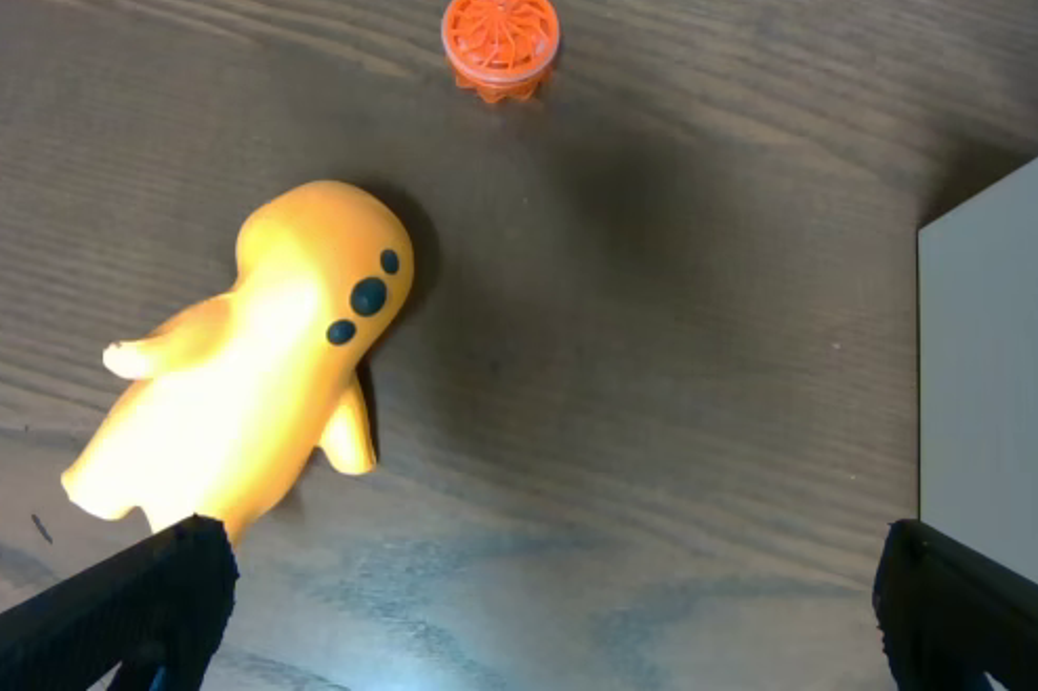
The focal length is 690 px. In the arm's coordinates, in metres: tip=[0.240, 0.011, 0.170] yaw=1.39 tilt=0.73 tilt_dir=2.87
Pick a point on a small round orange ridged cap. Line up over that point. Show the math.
Small round orange ridged cap: pixel (501, 19)
Going straight down, the gripper lands at: (504, 523)
Offset right in the picture ~ -0.007 m
Offset up in the picture ~ 0.211 m
Picture right, in the arm's axes = (cos(yaw), sin(yaw)) = (cos(1.39), sin(1.39)) = (0.180, 0.984)
Picture up, in the arm's axes = (-sin(yaw), cos(yaw)) = (-0.984, 0.180)
Move = offset right * picture right + offset up * picture up = -0.007 * (0.180, 0.984) + 0.211 * (-0.984, 0.180) = (-0.209, 0.031) m
New position = tip + move = (0.240, 0.011) + (-0.209, 0.031) = (0.031, 0.042) m
Distance to move = sqrt((-0.209)**2 + 0.031**2) = 0.211 m
Lined up before moving (within 0.02 m)? 0.211 >= 0.02, so no
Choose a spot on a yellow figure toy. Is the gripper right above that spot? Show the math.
Yellow figure toy: pixel (242, 398)
Going straight down, the gripper lands at: (504, 523)
Offset right in the picture ~ -0.086 m
Offset up in the picture ~ 0.039 m
Picture right, in the arm's axes = (cos(yaw), sin(yaw)) = (cos(1.39), sin(1.39)) = (0.180, 0.984)
Picture up, in the arm's axes = (-sin(yaw), cos(yaw)) = (-0.984, 0.180)
Move = offset right * picture right + offset up * picture up = -0.086 * (0.180, 0.984) + 0.039 * (-0.984, 0.180) = (-0.054, -0.078) m
New position = tip + move = (0.240, 0.011) + (-0.054, -0.078) = (0.186, -0.067) m
Distance to move = sqrt((-0.054)**2 + (-0.078)**2) = 0.095 m
Lined up (within 0.02 m)? 0.095 >= 0.02, so no
